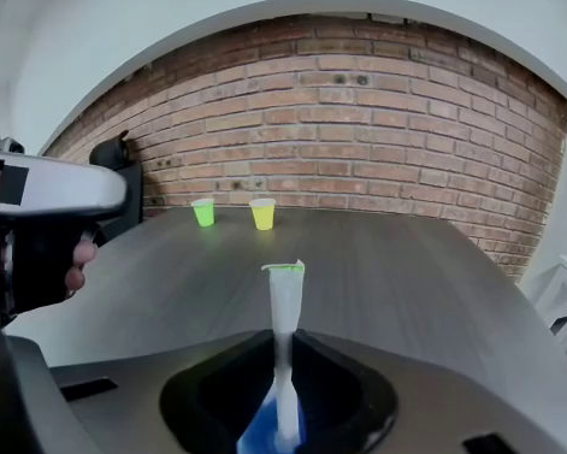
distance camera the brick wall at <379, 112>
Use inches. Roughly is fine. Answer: 19 in
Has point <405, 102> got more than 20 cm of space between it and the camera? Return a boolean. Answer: true
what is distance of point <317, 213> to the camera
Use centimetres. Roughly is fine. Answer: 61 cm
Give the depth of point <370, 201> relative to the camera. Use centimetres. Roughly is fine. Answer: 60 cm
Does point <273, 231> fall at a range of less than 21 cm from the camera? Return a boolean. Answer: false
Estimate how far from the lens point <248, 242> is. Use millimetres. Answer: 452 mm
